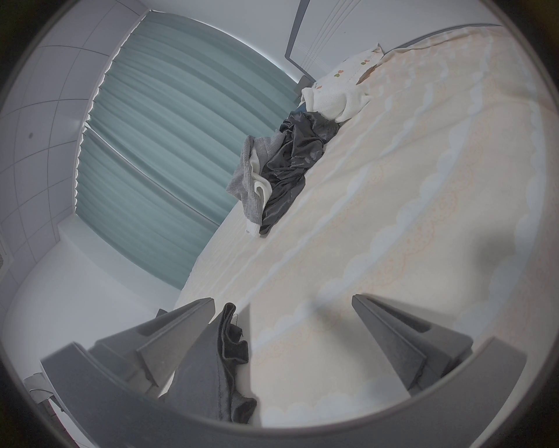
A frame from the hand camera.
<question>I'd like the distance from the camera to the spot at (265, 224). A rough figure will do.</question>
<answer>0.29 meters</answer>
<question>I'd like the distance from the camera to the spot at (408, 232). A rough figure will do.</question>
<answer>0.08 meters</answer>
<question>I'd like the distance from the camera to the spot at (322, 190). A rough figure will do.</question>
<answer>0.21 meters</answer>
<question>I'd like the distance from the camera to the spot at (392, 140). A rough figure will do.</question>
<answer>0.14 meters</answer>
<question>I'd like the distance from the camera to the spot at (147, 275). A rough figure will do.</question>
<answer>1.97 meters</answer>
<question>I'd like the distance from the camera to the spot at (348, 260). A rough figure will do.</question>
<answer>0.12 meters</answer>
